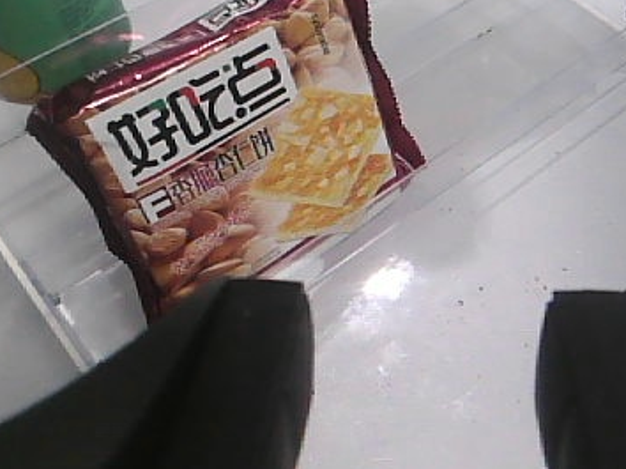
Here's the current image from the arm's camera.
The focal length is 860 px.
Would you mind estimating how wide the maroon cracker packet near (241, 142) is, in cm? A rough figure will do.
about 14 cm
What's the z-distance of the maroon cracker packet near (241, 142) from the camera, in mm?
about 355 mm
